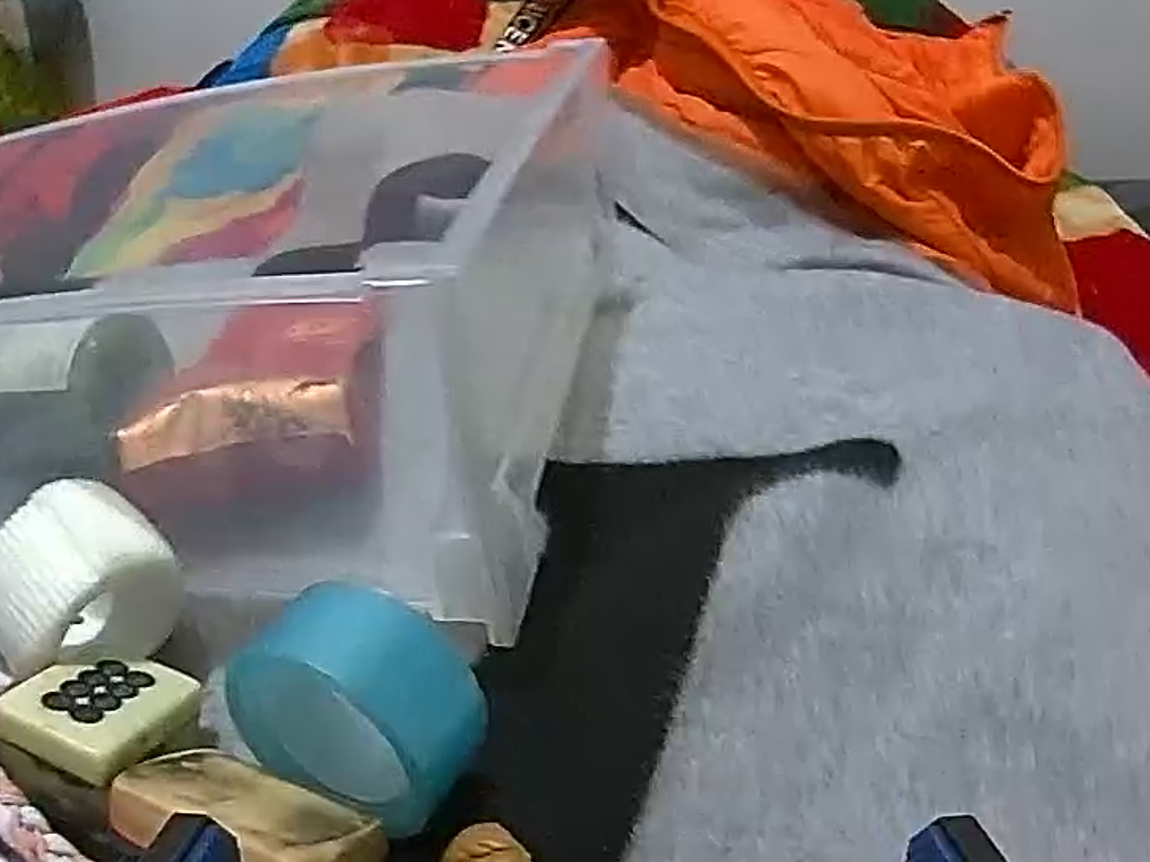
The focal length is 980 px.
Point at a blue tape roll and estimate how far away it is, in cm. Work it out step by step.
Position in the image: (358, 708)
Opposite edges: (251, 637), (466, 764)
Size in the image = √((466 - 251)² + (764 - 637)²) = 250 px
Actual size ≈ 3.8 cm
Depth = focal length × actual size / size in the image = 980 × 3.8 / 250 = 14.9 cm
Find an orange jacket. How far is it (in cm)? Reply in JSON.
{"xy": [853, 101], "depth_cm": 44.6}
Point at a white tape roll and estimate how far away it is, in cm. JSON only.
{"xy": [81, 579], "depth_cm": 15.6}
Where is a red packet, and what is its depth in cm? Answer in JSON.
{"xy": [255, 413], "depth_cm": 16.1}
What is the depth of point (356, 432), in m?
0.161
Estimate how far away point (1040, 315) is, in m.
0.280
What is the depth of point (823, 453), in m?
0.205
